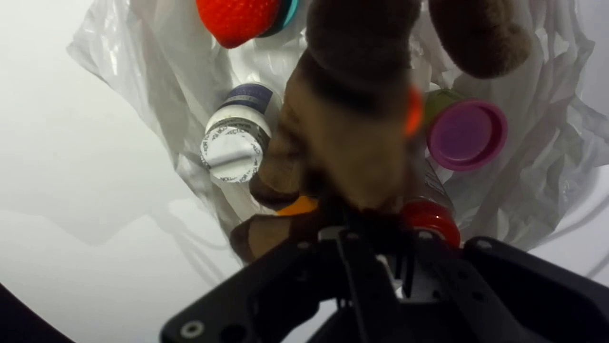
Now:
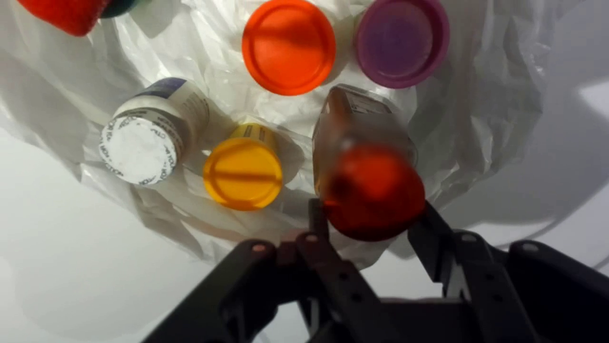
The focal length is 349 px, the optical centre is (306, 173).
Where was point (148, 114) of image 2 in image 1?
[252, 129]
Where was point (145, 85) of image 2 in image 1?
[234, 81]
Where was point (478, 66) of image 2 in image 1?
[521, 177]
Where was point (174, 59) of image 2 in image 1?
[269, 71]
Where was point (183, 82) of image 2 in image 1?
[271, 94]
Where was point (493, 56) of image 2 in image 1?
[536, 175]
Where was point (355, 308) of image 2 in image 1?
on the gripper
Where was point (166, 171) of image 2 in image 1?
[247, 177]
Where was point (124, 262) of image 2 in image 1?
[143, 216]
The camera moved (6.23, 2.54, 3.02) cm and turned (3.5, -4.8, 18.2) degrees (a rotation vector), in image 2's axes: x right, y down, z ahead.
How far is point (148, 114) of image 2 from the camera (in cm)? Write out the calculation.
In image 1: (252, 129)
Lens distortion: small
Corrected for the turn = (252, 129) rotated by (-3.5, 4.8, -18.2) degrees = (274, 165)
Shift in x = 274 − 148 = 126 px
Pixels from centre = 274 − 306 = -32 px
Depth = (focal length × move right − pixels from centre × move ahead) ÷ shift = (349 × 6.23 − (-32) × 3.02) ÷ 126 = (2174.27 − (-96.64)) ÷ 126 = 2270.91 ÷ 126 = 18.0 cm
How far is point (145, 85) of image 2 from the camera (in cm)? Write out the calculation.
In image 1: (234, 81)
Lens distortion: small
Corrected for the turn = (234, 81) rotated by (-3.5, 4.8, -18.2) degrees = (243, 126)
Shift in x = 243 − 145 = 98 px
Pixels from centre = 243 − 306 = -63 px
Depth = (focal length × move right − pixels from centre × move ahead) ÷ shift = (349 × 6.23 − (-63) × 3.02) ÷ 98 = (2174.27 − (-190.26)) ÷ 98 = 2364.53 ÷ 98 = 24.1 cm
